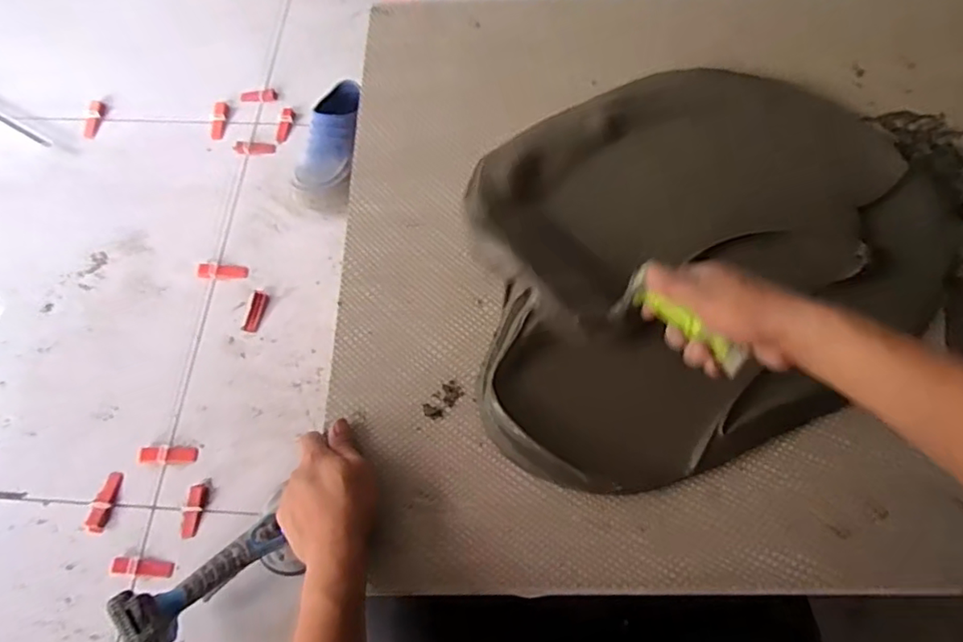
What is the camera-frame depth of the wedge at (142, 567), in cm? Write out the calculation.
Opposite edges: (111, 565), (174, 569)
True size across the view ≈ 9.2 cm
Apparent size = sqrt((174 - 111)^2 + (569 - 565)^2) = 63 px
Focal length ≈ 600 px
Distance = focal length * true size / apparent size = 600 * 9.2 / 63 = 87.6 cm
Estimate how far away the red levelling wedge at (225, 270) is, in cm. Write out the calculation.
Opposite edges: (196, 271), (248, 272)
True size across the view ≈ 9.3 cm
Apparent size = sqrt((248 - 196)^2 + (272 - 271)^2) = 52 px
Distance = focal length * true size / apparent size = 600 * 9.3 / 52 = 107.3 cm
